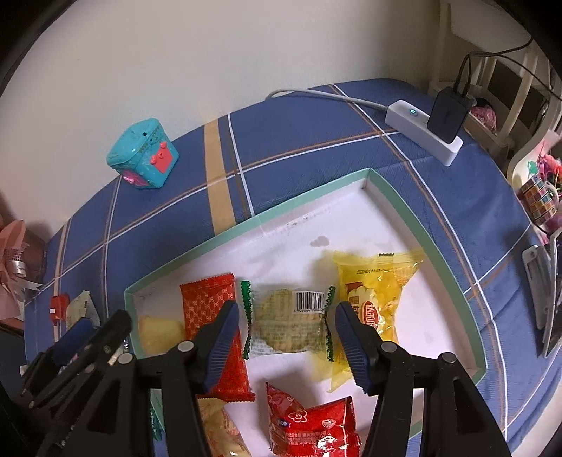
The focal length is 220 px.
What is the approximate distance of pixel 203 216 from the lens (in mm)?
234

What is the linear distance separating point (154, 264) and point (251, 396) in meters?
0.180

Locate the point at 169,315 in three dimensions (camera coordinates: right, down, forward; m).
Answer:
(-0.121, 0.072, 0.195)

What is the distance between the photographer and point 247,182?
241 mm

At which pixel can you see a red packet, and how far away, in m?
[207, 299], 0.189 m

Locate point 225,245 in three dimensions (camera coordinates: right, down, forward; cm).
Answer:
(-5.7, -0.2, 20.2)

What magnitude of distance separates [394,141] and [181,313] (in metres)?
0.332

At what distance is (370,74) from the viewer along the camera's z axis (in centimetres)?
30.4

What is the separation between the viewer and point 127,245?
0.798ft

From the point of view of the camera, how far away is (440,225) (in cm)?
18.9

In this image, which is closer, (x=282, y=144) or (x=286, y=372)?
(x=286, y=372)

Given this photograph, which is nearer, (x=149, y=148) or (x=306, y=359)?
(x=306, y=359)

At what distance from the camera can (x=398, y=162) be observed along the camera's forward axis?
22.6 centimetres

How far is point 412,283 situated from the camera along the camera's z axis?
0.172m

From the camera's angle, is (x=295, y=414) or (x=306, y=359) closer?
(x=295, y=414)

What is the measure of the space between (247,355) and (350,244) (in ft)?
0.444

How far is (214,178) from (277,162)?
0.082m

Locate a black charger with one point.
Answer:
[449, 115]

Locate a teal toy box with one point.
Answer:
[144, 154]

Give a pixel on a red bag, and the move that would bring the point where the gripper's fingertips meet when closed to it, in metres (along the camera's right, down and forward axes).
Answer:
(312, 425), offset (0.018, 0.083, -0.021)

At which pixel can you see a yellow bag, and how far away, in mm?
(376, 299), 126 mm

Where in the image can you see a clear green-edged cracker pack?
(288, 322)

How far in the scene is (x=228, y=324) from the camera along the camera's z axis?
0.302ft
